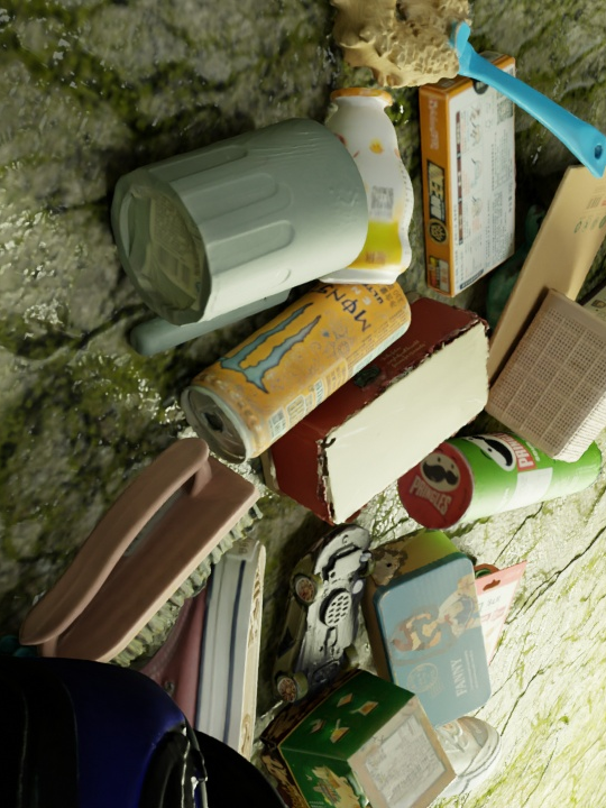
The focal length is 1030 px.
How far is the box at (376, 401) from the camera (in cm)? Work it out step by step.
Opposite edges: (483, 319), (298, 504)
Physical size parallel to the image plane ≈ 17.6 cm
Apparent size = √((483 - 298)² + (504 - 319)²) = 262 px
Distance = focal length · physical size / apparent size = 1030 · 17.6 / 262 = 69.2 cm
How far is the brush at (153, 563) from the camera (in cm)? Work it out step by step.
Opposite edges: (216, 459), (48, 656)
Physical size parallel to the image plane ≈ 14.5 cm
Apparent size = √((216 - 48)² + (656 - 459)²) = 259 px
Distance = focal length · physical size / apparent size = 1030 · 14.5 / 259 = 57.7 cm
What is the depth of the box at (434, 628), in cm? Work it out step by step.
Opposite edges: (411, 533), (439, 726)
Physical size parallel to the image plane ≈ 16.0 cm
Apparent size = √((439 - 411)² + (726 - 533)²) = 195 px
Distance = focal length · physical size / apparent size = 1030 · 16.0 / 195 = 84.5 cm
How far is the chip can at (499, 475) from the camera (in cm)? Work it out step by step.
Opposite edges: (399, 499), (596, 444)
Physical size parallel to the image plane ≈ 17.5 cm
Apparent size = √((596 - 399)² + (499 - 444)²) = 205 px
Distance = focal length · physical size / apparent size = 1030 · 17.5 / 205 = 87.9 cm
